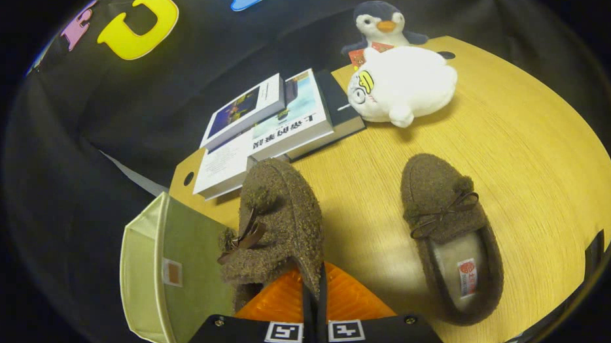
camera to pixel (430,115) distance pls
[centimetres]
31.5 centimetres

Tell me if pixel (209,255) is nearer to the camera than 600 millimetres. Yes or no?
yes

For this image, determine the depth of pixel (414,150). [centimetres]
29.9 centimetres

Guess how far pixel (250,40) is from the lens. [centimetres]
52.0 centimetres

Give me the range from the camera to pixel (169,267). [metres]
0.205 metres

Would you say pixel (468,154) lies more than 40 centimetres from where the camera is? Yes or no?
no

